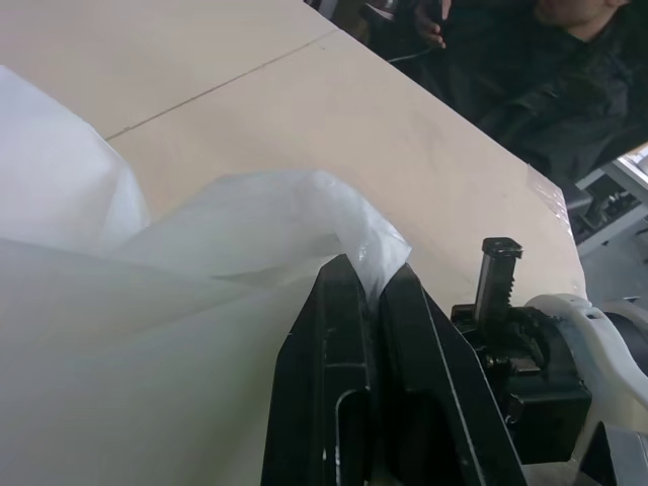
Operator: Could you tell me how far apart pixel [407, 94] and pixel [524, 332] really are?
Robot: Around 436 millimeters
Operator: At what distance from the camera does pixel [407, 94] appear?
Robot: Around 528 millimeters
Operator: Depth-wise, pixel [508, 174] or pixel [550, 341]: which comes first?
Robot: Pixel [550, 341]
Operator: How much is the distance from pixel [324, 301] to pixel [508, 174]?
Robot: Around 516 millimeters
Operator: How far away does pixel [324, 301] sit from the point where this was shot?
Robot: Around 70 millimeters
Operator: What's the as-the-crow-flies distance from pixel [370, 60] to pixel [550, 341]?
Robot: Around 486 millimeters
